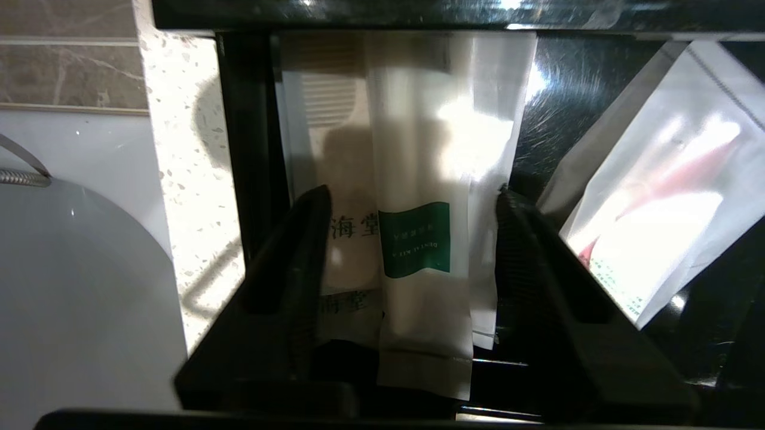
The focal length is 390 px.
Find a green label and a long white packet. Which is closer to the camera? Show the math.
Green label: pixel (415, 239), depth ≈ 9.1 cm
Long white packet: pixel (673, 202), depth ≈ 13.2 cm
Depths: 9.1 < 13.2
Closer: green label
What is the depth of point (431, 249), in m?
0.09
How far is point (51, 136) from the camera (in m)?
0.45
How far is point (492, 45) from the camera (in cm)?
12.5
